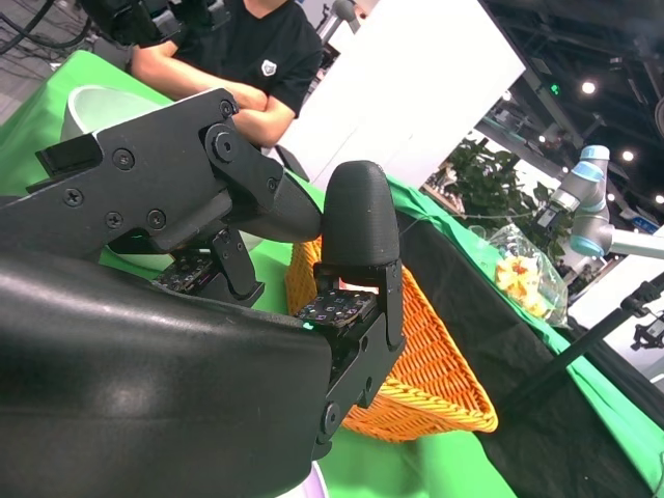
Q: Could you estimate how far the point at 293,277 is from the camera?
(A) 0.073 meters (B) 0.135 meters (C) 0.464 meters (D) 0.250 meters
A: C
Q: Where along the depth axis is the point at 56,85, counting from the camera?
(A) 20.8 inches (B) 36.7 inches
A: A
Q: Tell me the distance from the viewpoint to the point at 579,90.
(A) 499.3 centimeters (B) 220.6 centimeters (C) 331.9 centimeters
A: A
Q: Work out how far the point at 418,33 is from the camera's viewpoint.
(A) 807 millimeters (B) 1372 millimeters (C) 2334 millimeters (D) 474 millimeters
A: C
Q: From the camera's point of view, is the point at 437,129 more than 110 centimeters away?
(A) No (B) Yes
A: B
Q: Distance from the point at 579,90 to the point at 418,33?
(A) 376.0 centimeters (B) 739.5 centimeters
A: A
